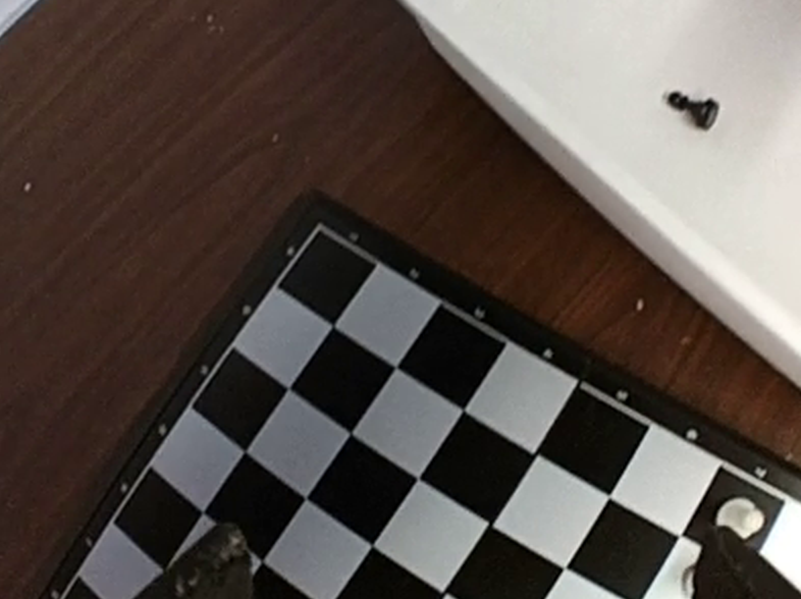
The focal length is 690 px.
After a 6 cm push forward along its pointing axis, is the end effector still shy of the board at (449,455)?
Yes.

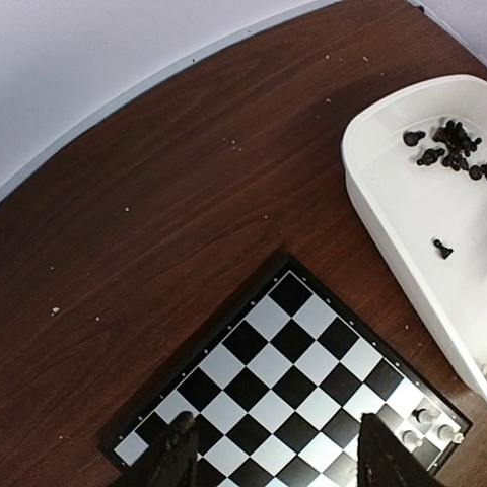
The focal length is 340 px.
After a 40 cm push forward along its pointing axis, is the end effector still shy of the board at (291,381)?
No.

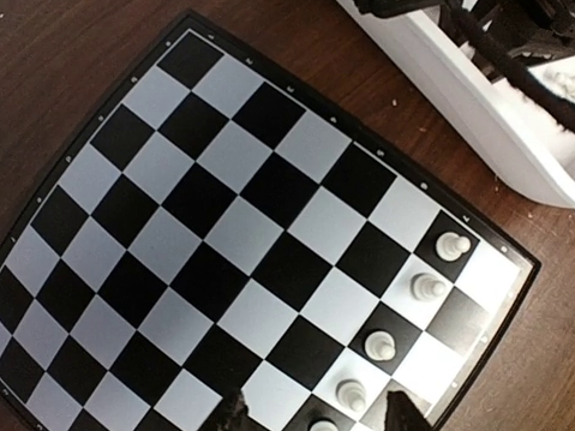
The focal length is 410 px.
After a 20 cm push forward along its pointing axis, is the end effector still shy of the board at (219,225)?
No.

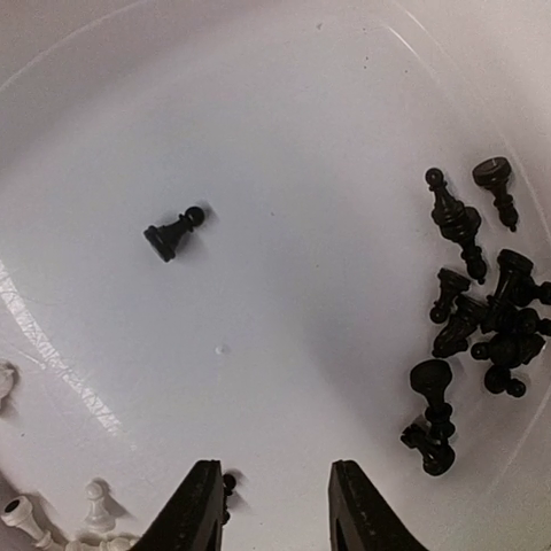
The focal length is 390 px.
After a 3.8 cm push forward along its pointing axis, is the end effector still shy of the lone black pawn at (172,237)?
Yes.

